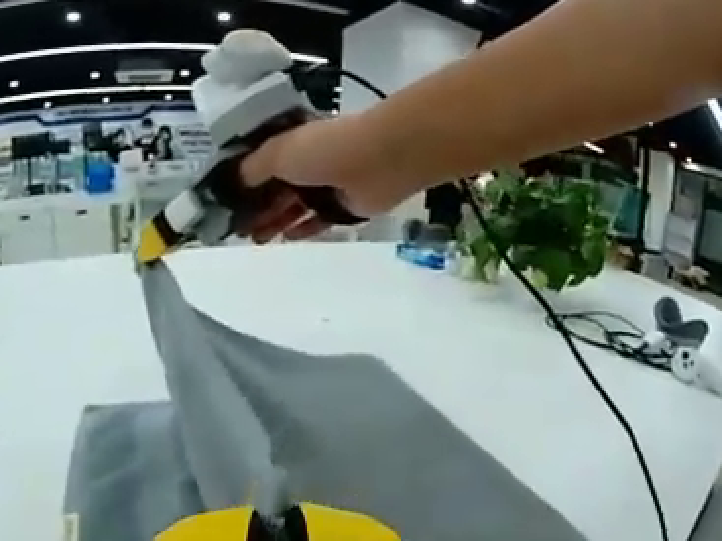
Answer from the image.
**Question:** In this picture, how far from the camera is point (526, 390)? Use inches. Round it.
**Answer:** 20 in

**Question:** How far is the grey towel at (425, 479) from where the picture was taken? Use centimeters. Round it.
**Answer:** 32 cm

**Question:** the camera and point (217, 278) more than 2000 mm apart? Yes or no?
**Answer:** No

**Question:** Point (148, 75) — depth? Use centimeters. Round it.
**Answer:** 511 cm

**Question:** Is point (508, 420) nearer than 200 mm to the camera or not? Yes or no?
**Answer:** No

